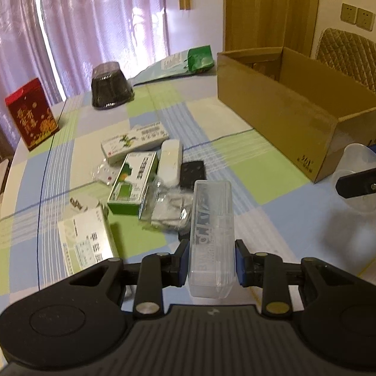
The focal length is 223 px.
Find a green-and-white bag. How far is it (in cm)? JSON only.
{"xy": [183, 62], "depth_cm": 60.9}
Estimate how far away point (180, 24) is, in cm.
100.9
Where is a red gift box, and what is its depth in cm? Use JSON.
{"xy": [30, 113], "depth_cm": 38.0}
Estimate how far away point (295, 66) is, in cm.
49.8
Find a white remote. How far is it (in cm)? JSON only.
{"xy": [171, 158], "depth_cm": 37.9}
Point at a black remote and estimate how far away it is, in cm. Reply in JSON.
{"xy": [191, 173], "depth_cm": 35.5}
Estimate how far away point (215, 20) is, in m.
0.689
